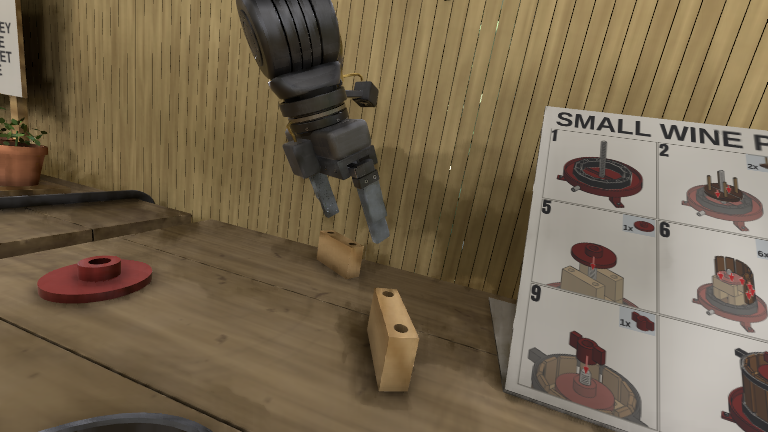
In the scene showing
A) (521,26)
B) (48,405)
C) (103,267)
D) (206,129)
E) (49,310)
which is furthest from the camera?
(206,129)

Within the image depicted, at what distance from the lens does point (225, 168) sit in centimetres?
62.2

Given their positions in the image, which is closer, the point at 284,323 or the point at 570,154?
the point at 284,323

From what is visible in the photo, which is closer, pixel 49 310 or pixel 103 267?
pixel 49 310

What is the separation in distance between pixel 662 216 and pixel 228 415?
0.39 meters

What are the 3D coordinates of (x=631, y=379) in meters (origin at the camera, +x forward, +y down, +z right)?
(0.231, 0.131, 0.198)

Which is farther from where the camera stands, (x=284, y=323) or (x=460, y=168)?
(x=460, y=168)

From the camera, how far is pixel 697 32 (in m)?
0.39

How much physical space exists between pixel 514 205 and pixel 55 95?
1112 millimetres

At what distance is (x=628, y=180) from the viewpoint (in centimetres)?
28.8

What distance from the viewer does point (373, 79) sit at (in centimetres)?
51.0

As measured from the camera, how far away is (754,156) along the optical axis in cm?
27.7

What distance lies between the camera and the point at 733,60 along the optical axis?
0.38 m

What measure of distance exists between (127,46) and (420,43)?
66.1 centimetres

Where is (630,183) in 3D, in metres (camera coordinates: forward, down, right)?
(0.287, -0.032, 0.245)

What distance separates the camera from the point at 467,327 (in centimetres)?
33.8

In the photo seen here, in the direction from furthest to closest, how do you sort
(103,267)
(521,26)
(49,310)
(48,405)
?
(521,26)
(103,267)
(49,310)
(48,405)

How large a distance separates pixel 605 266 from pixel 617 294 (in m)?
0.03

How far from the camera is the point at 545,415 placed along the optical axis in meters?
0.23

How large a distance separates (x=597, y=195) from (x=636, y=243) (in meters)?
0.05

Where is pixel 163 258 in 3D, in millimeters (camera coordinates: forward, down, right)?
(377, 56, -289)

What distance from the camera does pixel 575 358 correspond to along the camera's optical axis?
0.794 feet

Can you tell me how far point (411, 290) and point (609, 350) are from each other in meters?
0.23
